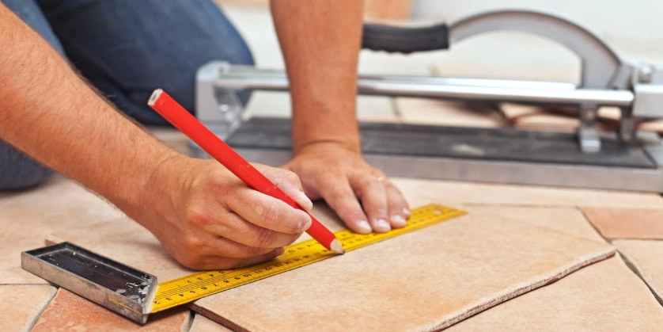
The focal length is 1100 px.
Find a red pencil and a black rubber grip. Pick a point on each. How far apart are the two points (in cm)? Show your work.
Red pencil: pixel (232, 160), depth: about 81.7 cm
Black rubber grip: pixel (405, 38), depth: about 128.8 cm
Offset in the image plane: about 21.5 cm
Depth offset = 128.8 - 81.7 = 47.1 cm
Straight-line distance = sqrt(offset in the image plane^2 + depth offset^2) = sqrt(21.5^2 + 47.1^2) = 51.8 cm
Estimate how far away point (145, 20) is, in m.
1.468
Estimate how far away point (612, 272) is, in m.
0.938
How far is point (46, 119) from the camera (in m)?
0.880
